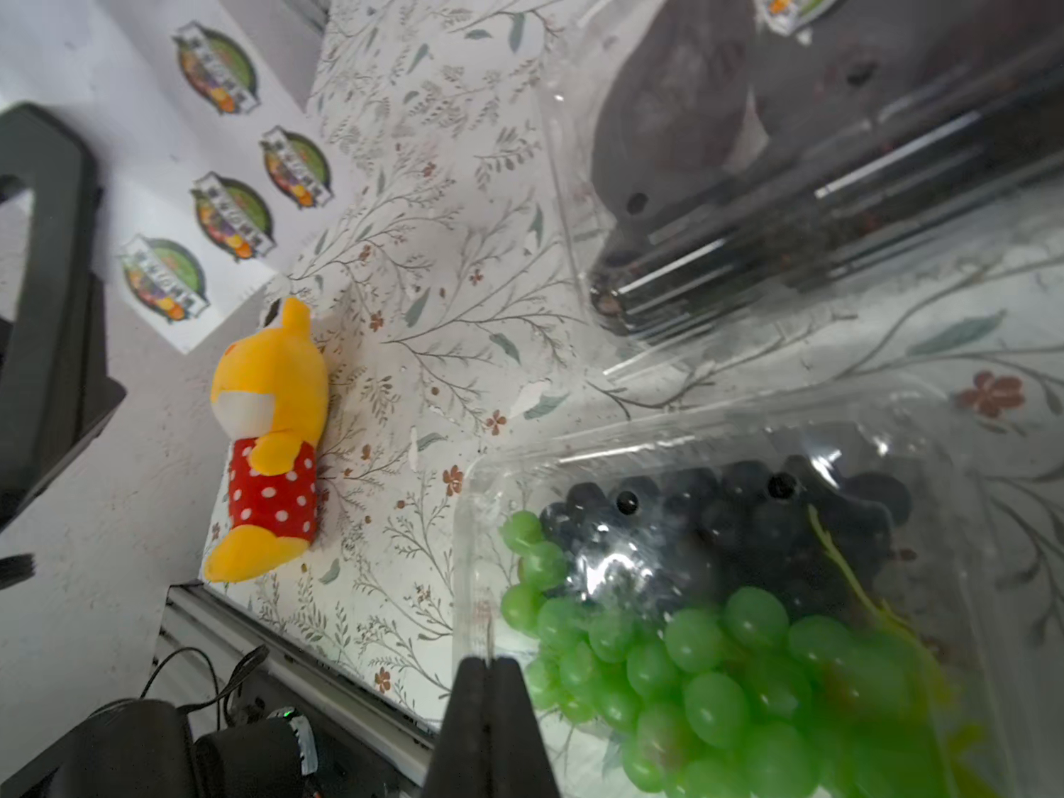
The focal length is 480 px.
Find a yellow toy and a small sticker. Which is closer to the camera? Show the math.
Yellow toy: at (271, 388), depth ≈ 35.8 cm
Small sticker: at (294, 161), depth ≈ 13.5 cm
Compare the depths: 13.5 < 35.8
Closer: small sticker
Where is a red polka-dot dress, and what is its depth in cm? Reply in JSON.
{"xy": [271, 501], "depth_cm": 34.6}
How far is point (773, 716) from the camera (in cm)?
13.9
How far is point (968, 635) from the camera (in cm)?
15.1
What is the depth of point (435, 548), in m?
0.31
